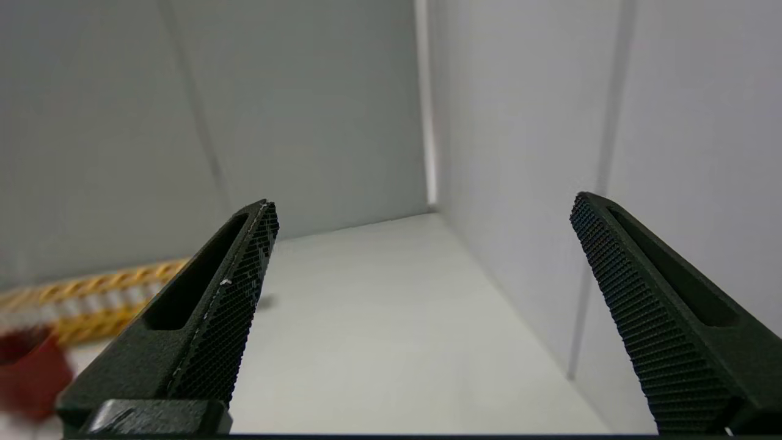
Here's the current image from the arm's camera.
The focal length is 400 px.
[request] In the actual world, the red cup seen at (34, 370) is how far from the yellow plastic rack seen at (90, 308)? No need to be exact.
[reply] 20 cm.
